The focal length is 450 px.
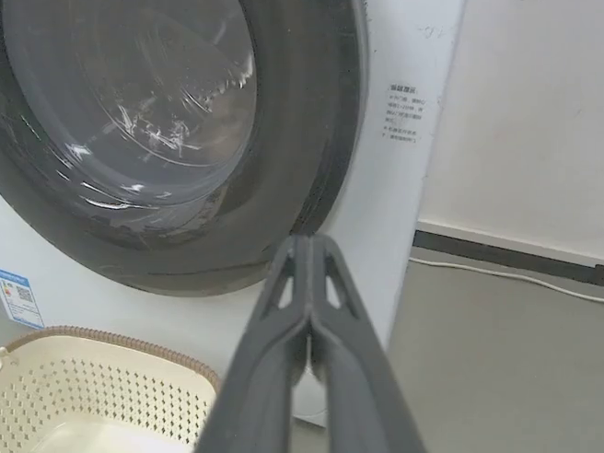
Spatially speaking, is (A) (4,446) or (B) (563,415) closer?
(A) (4,446)

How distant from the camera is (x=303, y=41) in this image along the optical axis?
33.1cm

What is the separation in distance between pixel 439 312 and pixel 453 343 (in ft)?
0.257

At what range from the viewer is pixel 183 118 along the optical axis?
48.7 cm

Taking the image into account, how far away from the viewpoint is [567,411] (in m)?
0.688

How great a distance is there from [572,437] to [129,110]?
751 mm

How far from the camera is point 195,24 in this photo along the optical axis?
42.6 centimetres

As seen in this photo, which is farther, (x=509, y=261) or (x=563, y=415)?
(x=509, y=261)

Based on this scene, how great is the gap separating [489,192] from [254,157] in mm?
673

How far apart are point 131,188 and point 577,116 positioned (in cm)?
76.7

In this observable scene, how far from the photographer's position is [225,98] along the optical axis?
45.7 cm

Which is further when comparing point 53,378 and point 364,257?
point 53,378

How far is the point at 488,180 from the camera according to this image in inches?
35.93

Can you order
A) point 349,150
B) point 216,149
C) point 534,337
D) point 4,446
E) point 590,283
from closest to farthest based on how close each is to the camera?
point 349,150
point 216,149
point 4,446
point 534,337
point 590,283

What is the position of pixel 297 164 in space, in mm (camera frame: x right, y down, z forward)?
(-4, -52, 376)

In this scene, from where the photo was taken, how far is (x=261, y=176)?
40.3 cm

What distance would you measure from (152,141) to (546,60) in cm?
68.2

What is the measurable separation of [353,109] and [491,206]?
70.1 cm

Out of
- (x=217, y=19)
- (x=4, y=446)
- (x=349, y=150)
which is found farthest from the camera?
(x=4, y=446)

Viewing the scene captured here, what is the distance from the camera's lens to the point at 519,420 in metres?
0.673

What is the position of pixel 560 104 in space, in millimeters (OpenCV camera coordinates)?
(464, -219, 804)

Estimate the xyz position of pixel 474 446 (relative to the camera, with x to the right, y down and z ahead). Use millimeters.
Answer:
(244, 311, 634)

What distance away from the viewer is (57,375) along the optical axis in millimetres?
591
